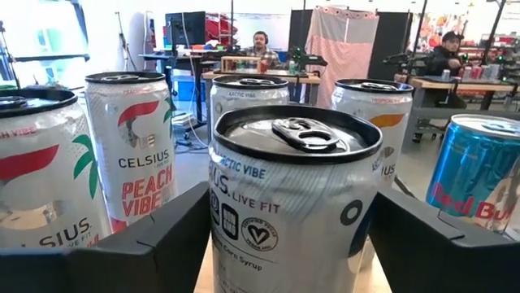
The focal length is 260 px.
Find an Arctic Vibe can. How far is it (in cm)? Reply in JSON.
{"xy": [295, 161], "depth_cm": 6.6}
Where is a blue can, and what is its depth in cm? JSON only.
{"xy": [475, 178], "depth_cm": 17.8}
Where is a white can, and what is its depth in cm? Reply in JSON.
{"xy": [128, 101], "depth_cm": 17.4}
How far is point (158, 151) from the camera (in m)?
0.200
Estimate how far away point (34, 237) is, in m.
0.110
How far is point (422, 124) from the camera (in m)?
3.508
